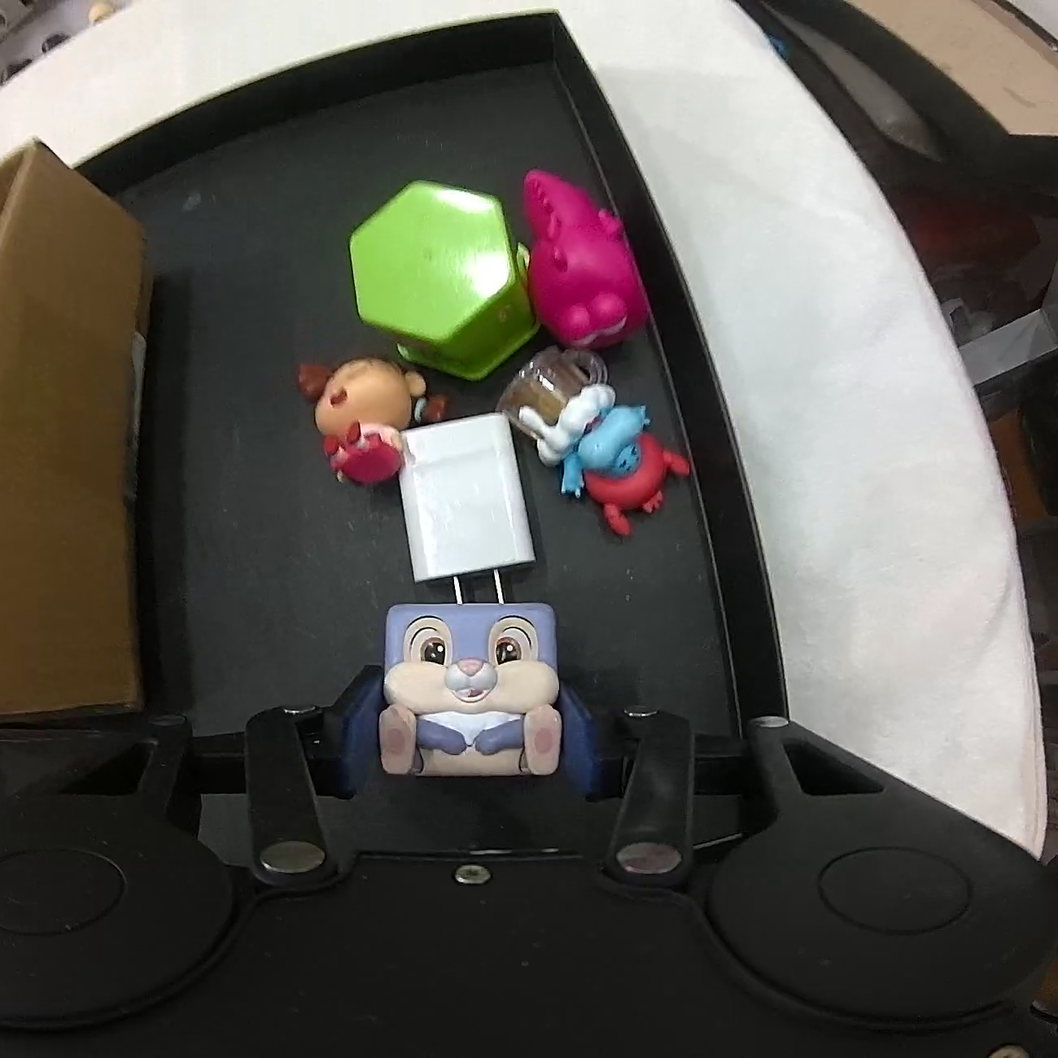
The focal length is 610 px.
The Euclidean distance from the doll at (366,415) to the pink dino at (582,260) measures 8 cm.
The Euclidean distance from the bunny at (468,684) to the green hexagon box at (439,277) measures 10 cm.
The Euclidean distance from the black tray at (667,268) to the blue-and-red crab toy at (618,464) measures 7 cm.
